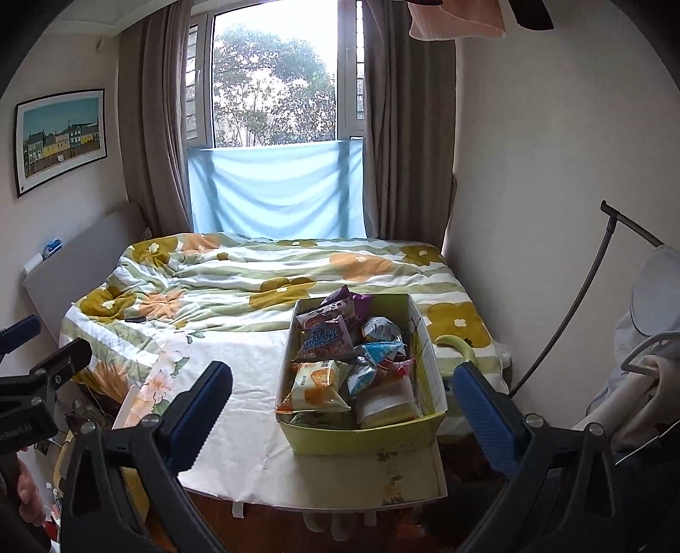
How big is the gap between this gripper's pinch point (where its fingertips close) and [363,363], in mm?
302

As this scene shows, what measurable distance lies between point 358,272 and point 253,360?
743 mm

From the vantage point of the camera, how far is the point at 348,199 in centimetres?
172.6

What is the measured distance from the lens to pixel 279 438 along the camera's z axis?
0.423 metres

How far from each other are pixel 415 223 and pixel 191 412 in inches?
68.55

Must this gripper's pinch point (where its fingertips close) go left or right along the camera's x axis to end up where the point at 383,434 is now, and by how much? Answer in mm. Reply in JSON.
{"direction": "right", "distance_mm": 61}

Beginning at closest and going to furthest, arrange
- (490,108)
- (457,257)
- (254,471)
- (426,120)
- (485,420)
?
(485,420), (254,471), (490,108), (426,120), (457,257)

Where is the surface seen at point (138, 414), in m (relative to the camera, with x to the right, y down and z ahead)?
(-0.453, 0.278, 0.401)

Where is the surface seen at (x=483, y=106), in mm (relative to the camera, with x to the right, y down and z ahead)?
(707, -904, 910)

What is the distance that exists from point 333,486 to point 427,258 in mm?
1236

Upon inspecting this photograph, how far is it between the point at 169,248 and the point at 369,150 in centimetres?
131.6

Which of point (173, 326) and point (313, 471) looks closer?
point (313, 471)

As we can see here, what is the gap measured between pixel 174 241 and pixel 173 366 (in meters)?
1.104

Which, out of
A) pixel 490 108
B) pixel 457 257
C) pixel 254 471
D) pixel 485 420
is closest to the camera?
pixel 485 420

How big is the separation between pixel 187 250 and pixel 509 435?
163.3 centimetres

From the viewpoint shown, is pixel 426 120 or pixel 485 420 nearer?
pixel 485 420

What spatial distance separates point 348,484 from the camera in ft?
1.130

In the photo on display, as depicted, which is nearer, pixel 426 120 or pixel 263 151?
pixel 426 120

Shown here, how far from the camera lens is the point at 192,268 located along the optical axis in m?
1.241

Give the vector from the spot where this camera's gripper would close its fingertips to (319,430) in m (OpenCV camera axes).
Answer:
(-0.031, 0.160, 0.198)

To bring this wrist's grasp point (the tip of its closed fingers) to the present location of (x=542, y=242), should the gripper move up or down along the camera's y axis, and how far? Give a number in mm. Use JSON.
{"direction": "up", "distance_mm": 201}

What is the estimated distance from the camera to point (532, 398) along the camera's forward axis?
2.234 ft

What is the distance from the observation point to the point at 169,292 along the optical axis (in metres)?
1.145

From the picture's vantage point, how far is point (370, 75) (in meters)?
1.071

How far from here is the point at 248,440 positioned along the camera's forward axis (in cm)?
41.3

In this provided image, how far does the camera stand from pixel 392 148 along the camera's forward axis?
133.4 centimetres

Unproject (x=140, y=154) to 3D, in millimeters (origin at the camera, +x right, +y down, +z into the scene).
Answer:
(-1380, -929, 1212)
